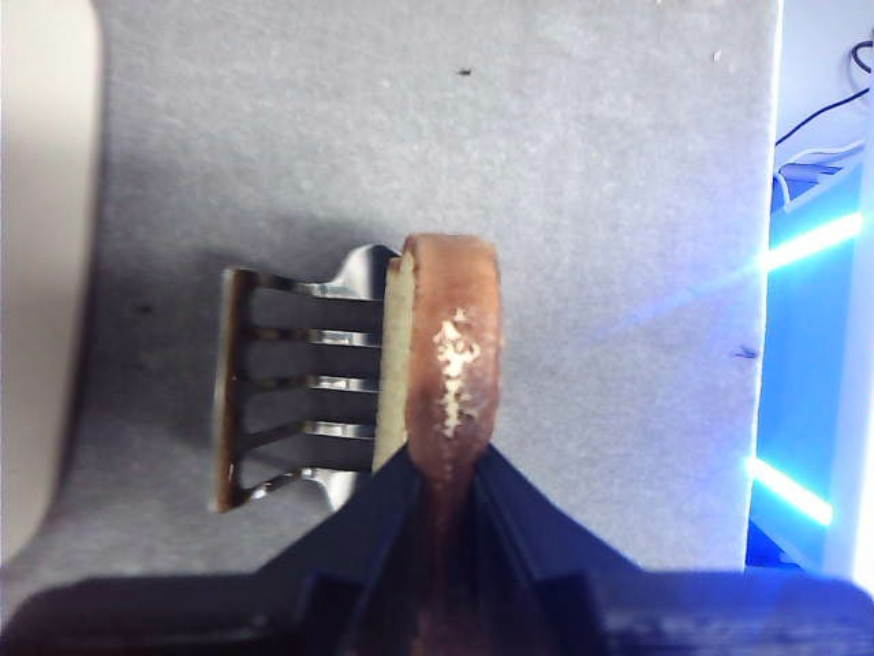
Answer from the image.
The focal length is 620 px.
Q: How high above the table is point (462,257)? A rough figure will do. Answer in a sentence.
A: It's 6 inches up.
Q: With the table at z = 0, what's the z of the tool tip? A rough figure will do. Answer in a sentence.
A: I'd estimate 5 inches.
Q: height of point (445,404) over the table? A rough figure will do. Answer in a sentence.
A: It's 6 inches up.
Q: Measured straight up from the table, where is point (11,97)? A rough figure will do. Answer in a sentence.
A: It's 3 inches up.
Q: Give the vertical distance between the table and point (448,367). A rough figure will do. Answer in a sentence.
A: Its height is 6 inches.
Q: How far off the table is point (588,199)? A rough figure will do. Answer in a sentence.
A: It's 0 inches up.
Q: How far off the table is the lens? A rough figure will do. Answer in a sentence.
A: It's 10 inches up.
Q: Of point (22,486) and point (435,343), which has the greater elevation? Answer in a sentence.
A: It's point (435,343).
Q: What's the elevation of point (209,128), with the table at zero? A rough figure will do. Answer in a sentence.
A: It's 0 inches up.
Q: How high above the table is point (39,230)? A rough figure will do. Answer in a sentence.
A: It's 2 inches up.
